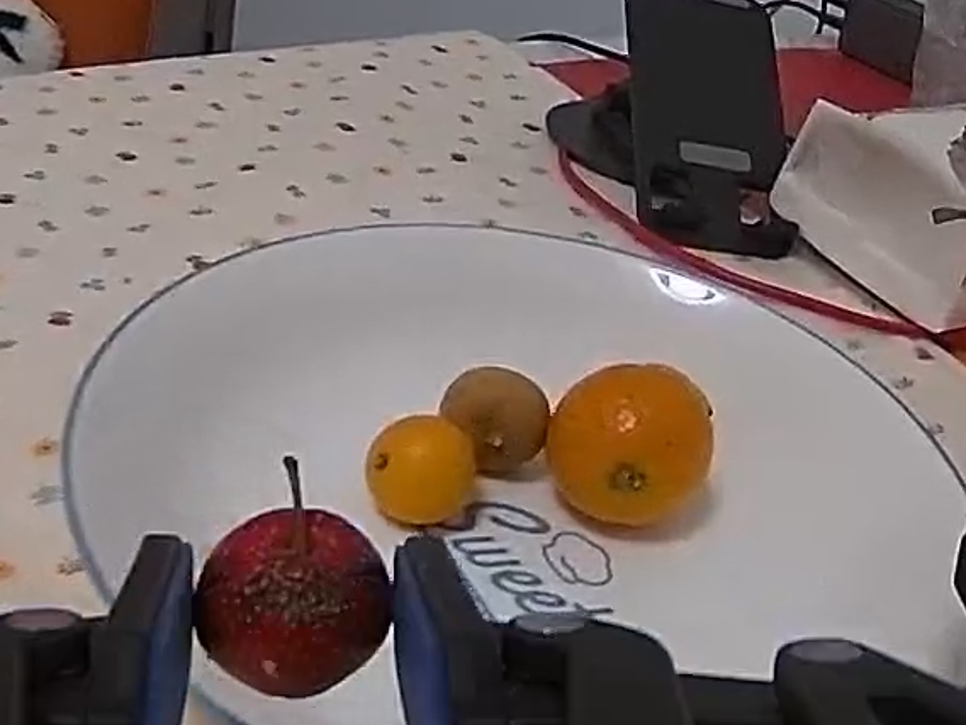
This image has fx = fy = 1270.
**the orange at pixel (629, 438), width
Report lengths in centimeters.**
Close to 3.9 cm.

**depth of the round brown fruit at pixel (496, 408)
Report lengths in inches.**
Looks like 11.8 in.

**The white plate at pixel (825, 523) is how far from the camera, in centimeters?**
Approximately 28.7 cm.

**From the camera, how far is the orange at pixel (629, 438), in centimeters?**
Somewhere near 27.9 cm.

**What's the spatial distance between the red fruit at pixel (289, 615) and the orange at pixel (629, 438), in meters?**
Best guess: 0.161 m.

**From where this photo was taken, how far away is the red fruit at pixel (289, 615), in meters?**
The depth is 0.138 m.

